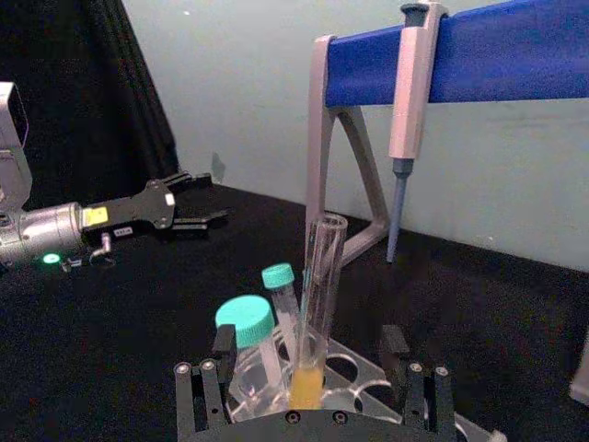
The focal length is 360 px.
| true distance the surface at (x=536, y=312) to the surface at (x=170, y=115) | 35 inches |
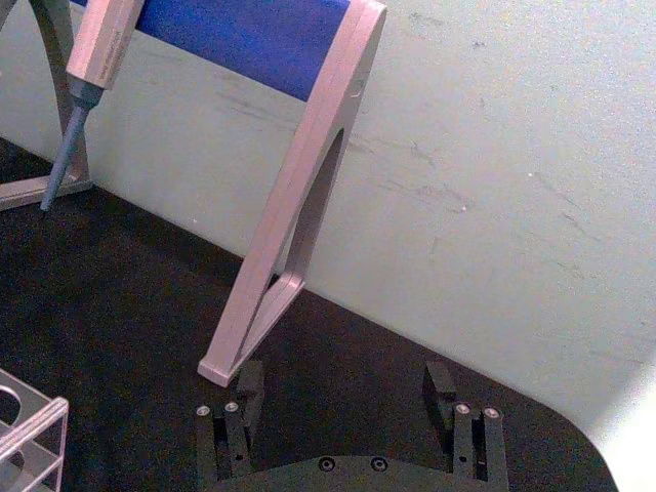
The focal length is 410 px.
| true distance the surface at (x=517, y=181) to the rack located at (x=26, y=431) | 15 inches |
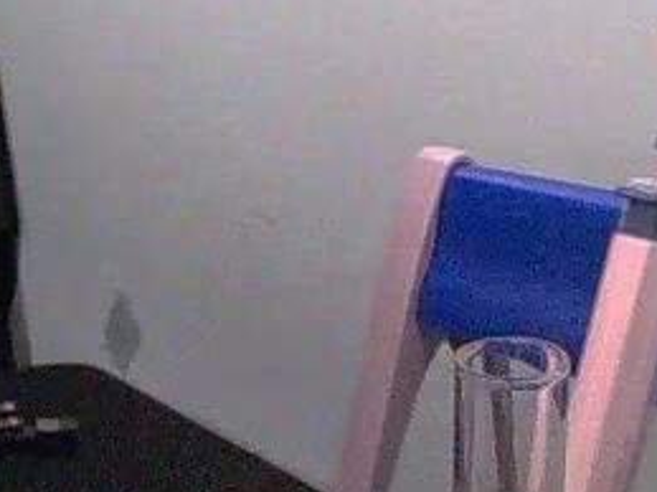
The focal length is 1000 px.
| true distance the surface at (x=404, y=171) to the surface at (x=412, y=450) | 7 inches |
